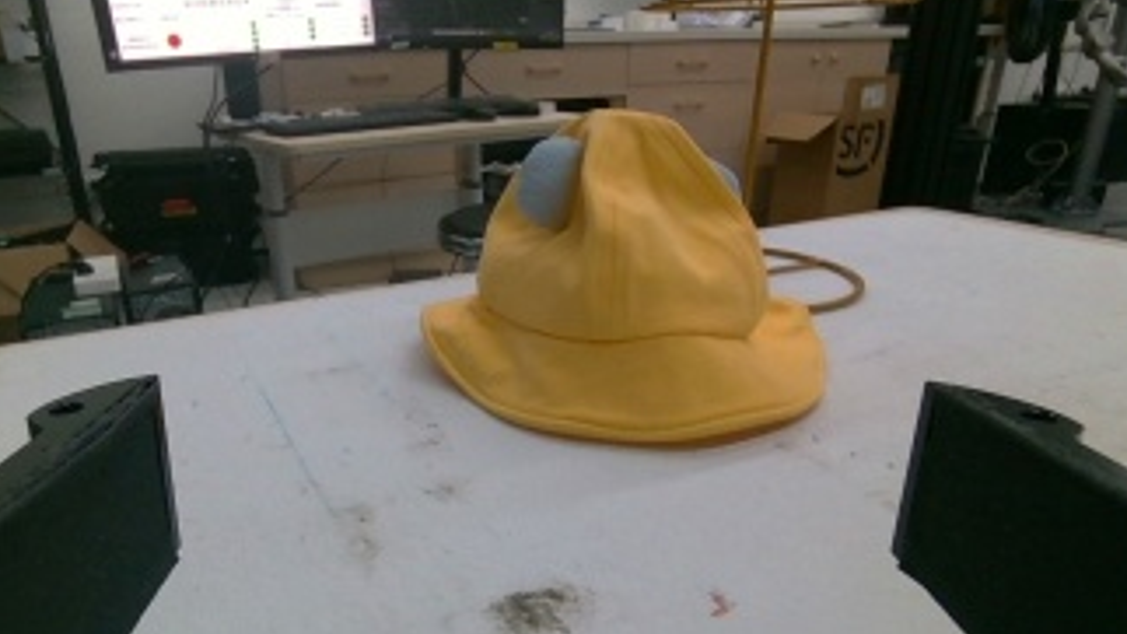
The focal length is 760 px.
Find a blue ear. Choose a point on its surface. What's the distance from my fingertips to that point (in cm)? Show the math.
Where the fingertips would meet: at (523, 417), depth ≈ 11.4 cm
Blue ear: at (554, 162), depth ≈ 35.0 cm
Forward = object depth - fingertip depth = 35.0 - 11.4 = 23.6 cm
Right of the fingertips ≈ 3.4 cm
Down from the fingertips ≈ -10.1 cm
Total distance = √(forward² + right² + down²) = √(23.6² + 3.4² + (-10.1)²) = 25.9 cm
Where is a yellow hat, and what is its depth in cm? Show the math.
Pixel: (624, 341)
Edges: (480, 405), (751, 224)
Apparent size = √((751 - 480)² + (405 - 224)²) = 326 px
True size ≈ 14.8 cm
Distance from the camera = focal length × true size / apparent size = 760 × 14.8 / 326 = 34.5 cm
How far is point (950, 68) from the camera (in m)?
1.320
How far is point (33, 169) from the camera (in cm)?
262.0
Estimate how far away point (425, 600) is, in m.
0.232
